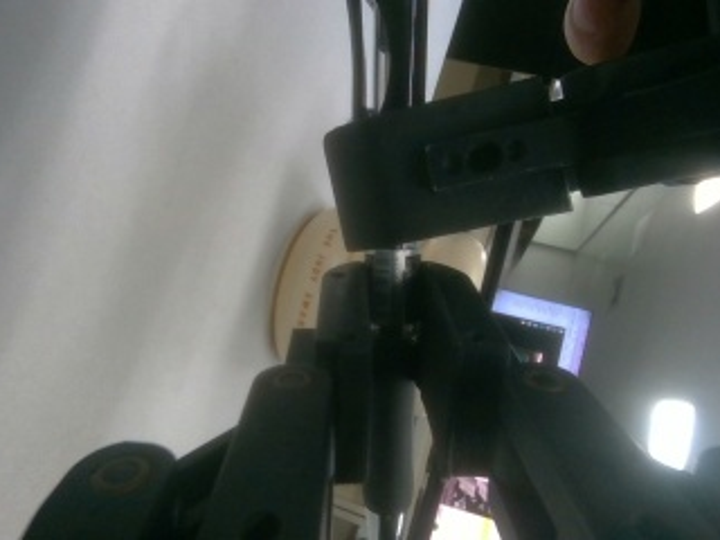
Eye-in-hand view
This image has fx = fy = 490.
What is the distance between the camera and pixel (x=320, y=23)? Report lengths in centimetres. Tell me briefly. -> The distance from the camera to pixel (x=320, y=23) is 22.5 cm.
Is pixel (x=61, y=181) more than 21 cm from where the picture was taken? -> No
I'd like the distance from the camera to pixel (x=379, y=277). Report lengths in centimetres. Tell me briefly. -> The camera is separated from pixel (x=379, y=277) by 8.6 cm.
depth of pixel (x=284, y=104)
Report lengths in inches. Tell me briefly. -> The estimated depth of pixel (x=284, y=104) from the camera is 8.3 in.
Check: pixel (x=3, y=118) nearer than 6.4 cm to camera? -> No
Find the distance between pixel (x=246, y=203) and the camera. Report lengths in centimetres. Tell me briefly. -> The camera is separated from pixel (x=246, y=203) by 20.0 cm.
